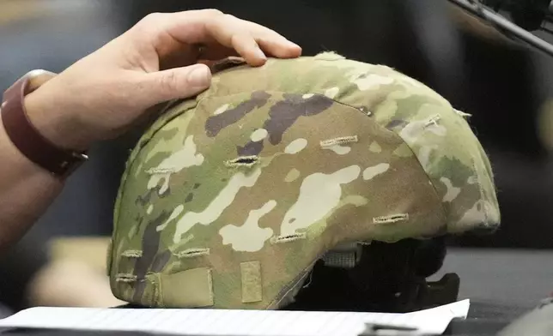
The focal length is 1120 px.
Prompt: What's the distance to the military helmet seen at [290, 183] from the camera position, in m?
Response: 0.785

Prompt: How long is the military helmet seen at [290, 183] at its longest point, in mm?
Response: 260

